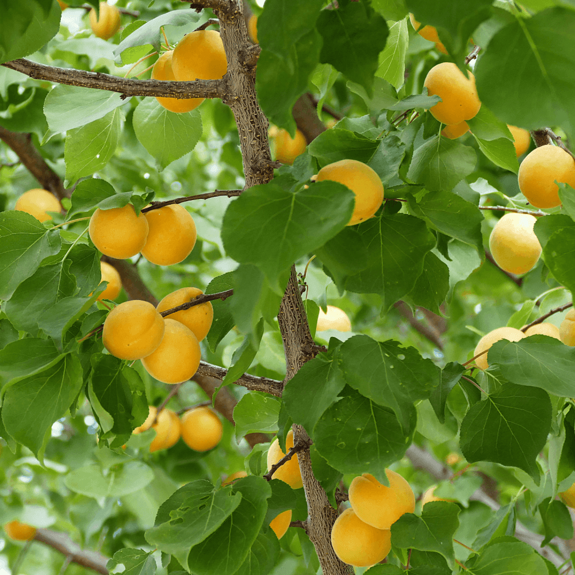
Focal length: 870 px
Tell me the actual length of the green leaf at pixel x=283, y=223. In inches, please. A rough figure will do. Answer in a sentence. Judging from the image, the green leaf at pixel x=283, y=223 is about 3 inches long.
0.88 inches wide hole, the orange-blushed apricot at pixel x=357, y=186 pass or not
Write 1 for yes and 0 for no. 0
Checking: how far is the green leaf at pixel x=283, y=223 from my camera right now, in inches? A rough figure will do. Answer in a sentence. From the viewpoint of this photo, the green leaf at pixel x=283, y=223 is 21 inches away.
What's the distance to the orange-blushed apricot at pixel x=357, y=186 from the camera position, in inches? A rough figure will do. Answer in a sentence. The distance between the lens and the orange-blushed apricot at pixel x=357, y=186 is 23 inches.
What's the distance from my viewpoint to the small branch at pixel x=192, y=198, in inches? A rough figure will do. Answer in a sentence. The camera sees the small branch at pixel x=192, y=198 at a depth of 29 inches.
